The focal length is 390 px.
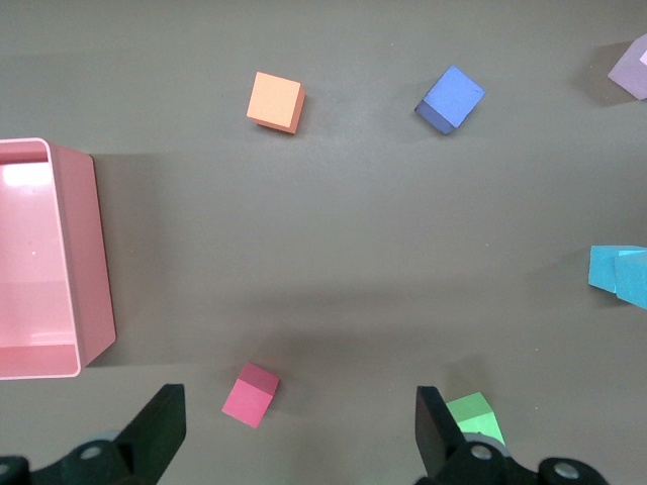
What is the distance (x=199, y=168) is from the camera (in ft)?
1.922

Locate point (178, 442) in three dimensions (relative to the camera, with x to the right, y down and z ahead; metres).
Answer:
(-0.055, 0.073, 0.145)

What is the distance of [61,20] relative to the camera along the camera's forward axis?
1.849 ft

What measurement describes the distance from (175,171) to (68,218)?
15.6cm

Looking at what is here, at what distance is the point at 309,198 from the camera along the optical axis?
58.7cm

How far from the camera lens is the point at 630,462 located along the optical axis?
0.626 meters

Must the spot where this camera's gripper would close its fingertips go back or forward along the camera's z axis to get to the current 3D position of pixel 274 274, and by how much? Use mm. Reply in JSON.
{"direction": "forward", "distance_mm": 440}

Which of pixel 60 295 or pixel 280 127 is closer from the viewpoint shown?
pixel 280 127

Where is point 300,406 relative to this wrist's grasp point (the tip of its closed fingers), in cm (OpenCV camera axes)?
(-3.2, 19.7, 46.8)

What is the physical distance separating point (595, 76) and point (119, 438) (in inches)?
27.11

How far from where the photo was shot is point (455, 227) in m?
0.585

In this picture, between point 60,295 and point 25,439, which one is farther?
point 25,439

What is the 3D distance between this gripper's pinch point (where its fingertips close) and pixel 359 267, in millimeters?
439

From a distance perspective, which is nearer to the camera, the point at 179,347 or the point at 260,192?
the point at 260,192

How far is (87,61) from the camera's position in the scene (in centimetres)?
57.0

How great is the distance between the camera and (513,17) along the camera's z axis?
544 millimetres

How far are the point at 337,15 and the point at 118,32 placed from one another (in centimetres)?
31.7

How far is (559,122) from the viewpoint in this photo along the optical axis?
56.0cm

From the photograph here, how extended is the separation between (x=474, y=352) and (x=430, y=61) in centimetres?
44.1

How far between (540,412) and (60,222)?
755mm

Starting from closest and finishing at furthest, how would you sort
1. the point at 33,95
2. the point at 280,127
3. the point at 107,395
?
the point at 280,127
the point at 33,95
the point at 107,395

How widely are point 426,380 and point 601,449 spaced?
1.002 ft

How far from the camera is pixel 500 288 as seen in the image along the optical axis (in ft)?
1.954

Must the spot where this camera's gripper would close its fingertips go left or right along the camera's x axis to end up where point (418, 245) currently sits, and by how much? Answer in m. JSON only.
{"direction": "right", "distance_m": 0.148}

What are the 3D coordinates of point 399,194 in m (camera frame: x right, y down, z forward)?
(0.108, -0.078, 0.581)

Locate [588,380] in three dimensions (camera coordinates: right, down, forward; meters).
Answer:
(0.413, 0.210, 0.611)

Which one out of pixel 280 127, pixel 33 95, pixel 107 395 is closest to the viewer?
pixel 280 127
